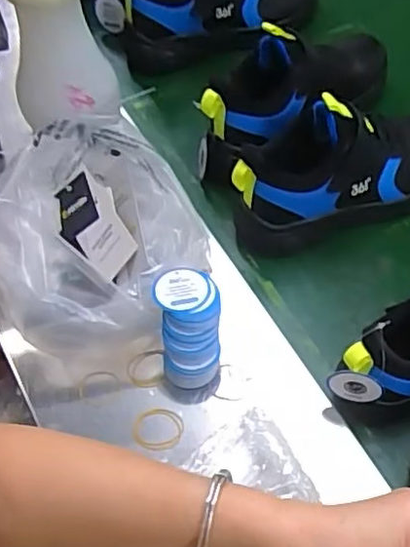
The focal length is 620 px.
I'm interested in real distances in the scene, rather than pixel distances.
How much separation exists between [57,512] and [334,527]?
0.542 feet

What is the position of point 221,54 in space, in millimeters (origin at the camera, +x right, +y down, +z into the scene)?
(26, -281, 892)

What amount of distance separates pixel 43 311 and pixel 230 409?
0.598 feet

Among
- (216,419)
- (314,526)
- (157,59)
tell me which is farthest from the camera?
(157,59)

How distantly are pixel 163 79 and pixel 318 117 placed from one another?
320 mm

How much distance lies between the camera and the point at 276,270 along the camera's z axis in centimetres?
67.8

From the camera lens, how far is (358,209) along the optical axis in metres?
0.69

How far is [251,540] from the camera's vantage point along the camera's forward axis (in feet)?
1.05

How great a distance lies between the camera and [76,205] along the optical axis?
2.054 feet

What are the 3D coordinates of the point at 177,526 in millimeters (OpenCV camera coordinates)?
(-17, 147, 344)

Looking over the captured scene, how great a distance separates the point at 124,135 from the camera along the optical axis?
0.61 metres

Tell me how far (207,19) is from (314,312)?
1.419 feet

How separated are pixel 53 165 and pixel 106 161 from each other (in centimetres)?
5.1

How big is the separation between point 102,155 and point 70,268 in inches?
5.26

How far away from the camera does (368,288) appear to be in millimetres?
650

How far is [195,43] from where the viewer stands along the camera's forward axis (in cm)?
86.6

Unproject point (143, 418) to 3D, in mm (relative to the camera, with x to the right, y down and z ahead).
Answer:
(-54, 129, 538)

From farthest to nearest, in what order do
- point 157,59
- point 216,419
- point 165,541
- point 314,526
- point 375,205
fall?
point 157,59, point 375,205, point 216,419, point 165,541, point 314,526

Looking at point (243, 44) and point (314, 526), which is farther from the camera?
point (243, 44)

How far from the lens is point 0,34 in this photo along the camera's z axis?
2.239 feet

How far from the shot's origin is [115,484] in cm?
36.0

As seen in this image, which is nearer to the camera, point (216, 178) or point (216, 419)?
point (216, 419)

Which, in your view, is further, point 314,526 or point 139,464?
point 139,464
